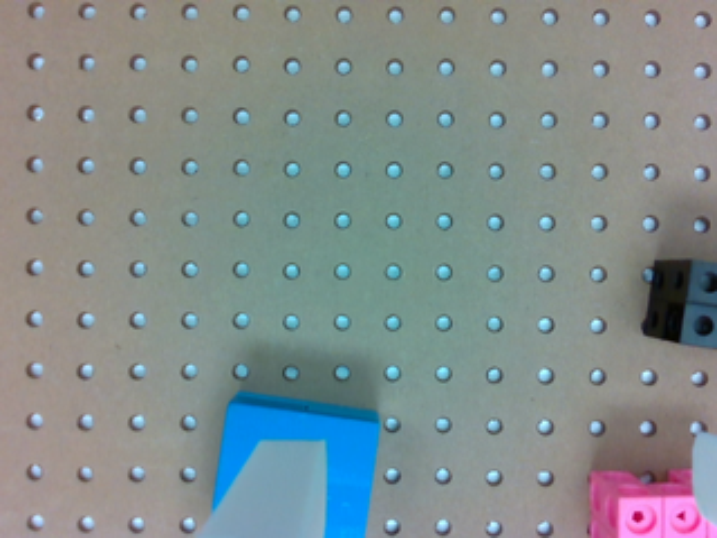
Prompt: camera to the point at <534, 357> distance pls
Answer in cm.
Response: 34.3 centimetres

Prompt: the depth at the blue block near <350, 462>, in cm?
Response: 31.3 centimetres

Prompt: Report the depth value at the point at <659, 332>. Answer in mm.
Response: 327 millimetres

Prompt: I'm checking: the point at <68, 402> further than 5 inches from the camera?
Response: yes

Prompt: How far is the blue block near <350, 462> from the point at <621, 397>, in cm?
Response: 14.0 centimetres

